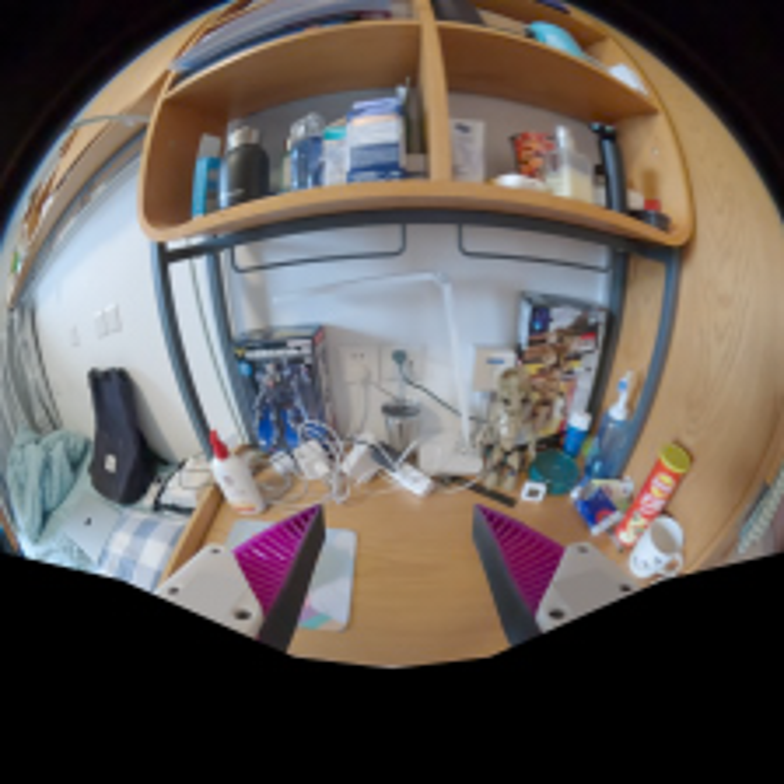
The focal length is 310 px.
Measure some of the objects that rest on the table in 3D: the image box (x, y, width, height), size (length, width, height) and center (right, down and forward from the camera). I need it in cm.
white power strip: [388, 462, 46, 35]; [9.0, 3.4, 4.6]; [4.1, 18.5, 59.8] cm

